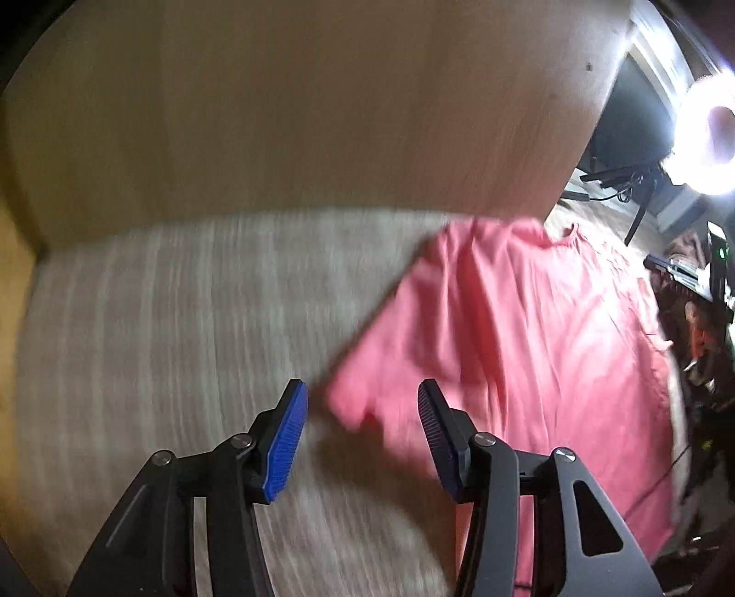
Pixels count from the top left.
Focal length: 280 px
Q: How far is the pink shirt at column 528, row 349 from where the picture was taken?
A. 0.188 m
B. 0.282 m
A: A.
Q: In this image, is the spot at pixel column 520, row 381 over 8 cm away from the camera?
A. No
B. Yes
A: B.
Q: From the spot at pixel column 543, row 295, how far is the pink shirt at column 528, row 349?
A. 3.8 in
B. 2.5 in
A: B.
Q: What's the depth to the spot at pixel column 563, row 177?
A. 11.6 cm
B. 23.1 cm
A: B.
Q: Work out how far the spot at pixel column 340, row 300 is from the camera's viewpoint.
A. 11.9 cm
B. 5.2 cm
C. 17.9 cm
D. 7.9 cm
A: C.
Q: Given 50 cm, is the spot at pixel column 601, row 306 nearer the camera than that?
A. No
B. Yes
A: B.
